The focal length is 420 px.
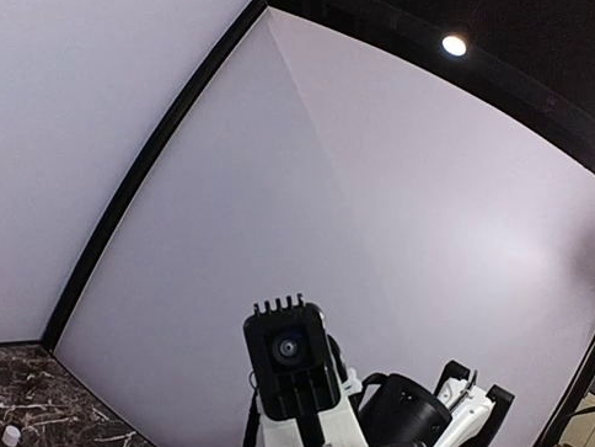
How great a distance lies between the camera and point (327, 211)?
816 mm

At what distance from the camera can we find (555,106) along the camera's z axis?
2247 mm

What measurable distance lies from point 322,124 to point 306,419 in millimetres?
734

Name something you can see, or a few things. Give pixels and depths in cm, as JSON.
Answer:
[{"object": "small white cap", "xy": [11, 436], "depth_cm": 45.5}]

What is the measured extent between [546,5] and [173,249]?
2146mm

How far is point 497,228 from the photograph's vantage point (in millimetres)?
751

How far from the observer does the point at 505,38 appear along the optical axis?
7.013 ft

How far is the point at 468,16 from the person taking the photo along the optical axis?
218.2cm

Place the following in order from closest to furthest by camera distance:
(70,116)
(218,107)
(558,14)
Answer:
1. (70,116)
2. (218,107)
3. (558,14)

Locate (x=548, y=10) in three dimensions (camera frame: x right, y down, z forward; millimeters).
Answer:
(1294, -1144, 1753)

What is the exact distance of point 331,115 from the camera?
2.809 feet

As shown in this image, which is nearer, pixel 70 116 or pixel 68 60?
pixel 68 60

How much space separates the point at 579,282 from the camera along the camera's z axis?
0.699m

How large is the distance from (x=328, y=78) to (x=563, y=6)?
67.34 inches

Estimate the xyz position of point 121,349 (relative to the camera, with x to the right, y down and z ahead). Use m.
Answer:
(-0.386, 0.266, 0.834)

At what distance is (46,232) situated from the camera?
2.386 feet

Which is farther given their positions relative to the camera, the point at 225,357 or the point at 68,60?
the point at 225,357

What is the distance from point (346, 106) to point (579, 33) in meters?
1.811
